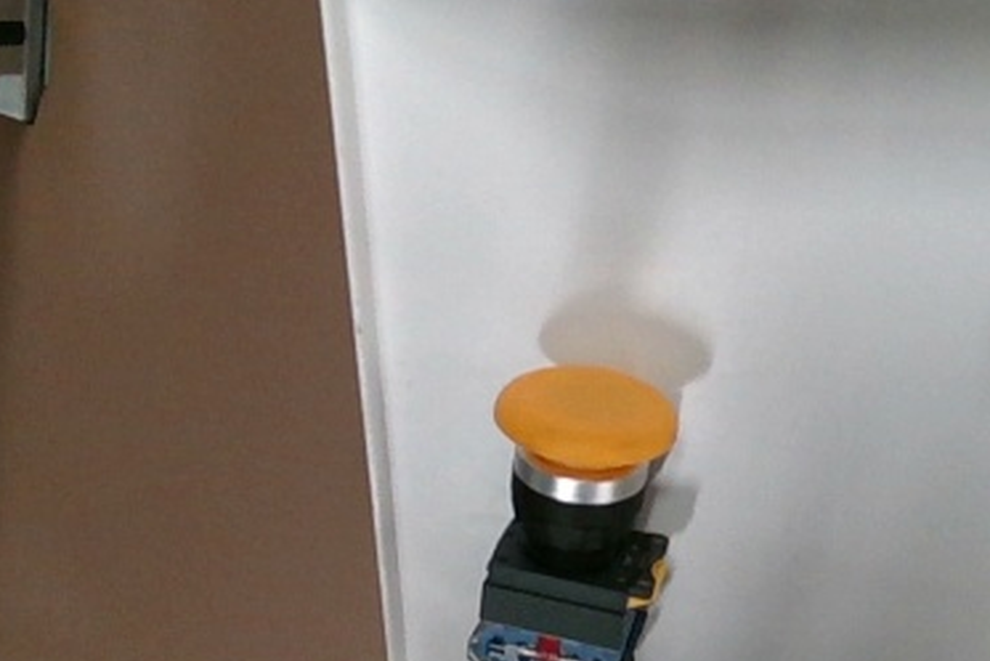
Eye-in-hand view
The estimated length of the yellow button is 1.5 in.
